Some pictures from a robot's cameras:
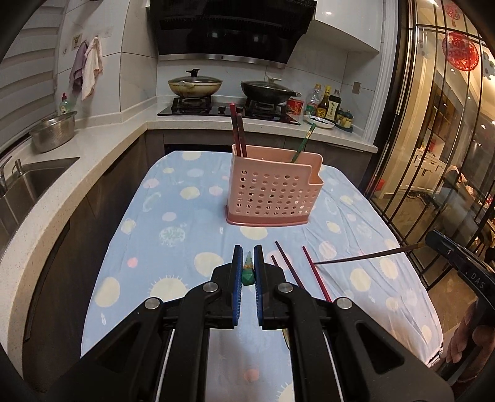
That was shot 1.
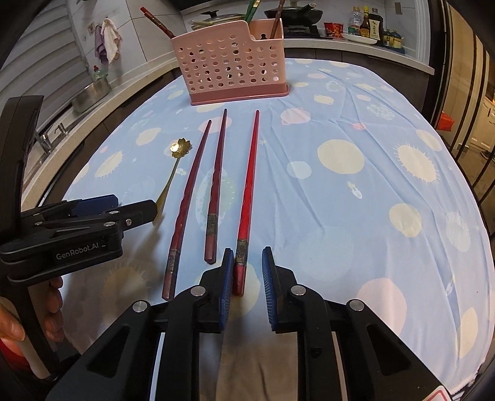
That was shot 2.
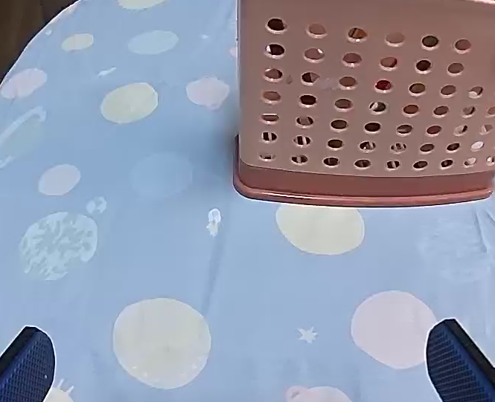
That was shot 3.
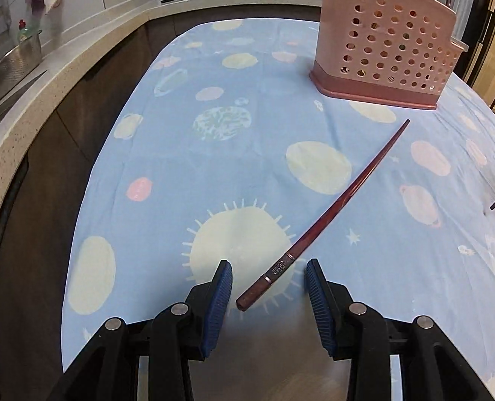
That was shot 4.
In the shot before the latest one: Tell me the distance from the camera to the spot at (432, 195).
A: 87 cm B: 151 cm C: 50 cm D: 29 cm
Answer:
D
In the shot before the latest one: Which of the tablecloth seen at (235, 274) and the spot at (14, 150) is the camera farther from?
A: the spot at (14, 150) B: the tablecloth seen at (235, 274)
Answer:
A
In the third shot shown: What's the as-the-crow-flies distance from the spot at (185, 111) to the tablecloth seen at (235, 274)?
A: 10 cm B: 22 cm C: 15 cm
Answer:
C
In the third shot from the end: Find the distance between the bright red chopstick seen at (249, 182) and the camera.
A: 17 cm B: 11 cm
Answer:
A
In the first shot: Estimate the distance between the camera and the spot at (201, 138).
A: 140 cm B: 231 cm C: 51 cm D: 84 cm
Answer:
D
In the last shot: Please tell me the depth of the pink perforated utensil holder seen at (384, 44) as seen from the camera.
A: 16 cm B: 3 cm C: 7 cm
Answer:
A
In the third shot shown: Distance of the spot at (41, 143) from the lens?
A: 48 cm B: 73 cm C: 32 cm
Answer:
C
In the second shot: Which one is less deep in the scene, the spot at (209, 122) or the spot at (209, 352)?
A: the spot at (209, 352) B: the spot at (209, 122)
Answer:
A
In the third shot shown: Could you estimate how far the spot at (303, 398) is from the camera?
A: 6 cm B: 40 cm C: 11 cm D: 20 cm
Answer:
D
